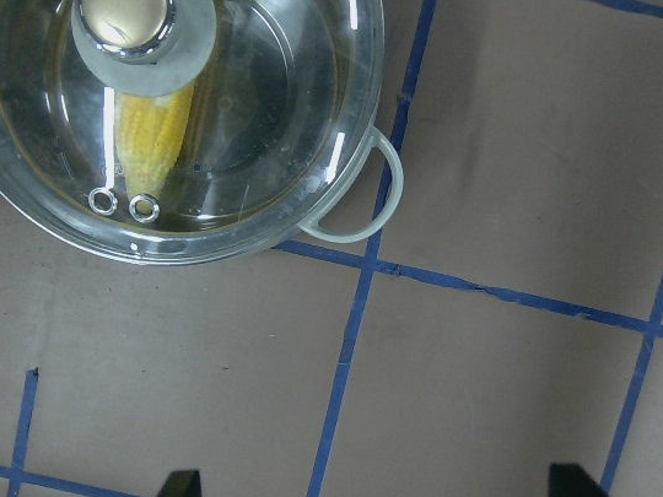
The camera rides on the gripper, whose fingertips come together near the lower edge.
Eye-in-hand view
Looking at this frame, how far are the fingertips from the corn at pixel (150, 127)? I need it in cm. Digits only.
27.8
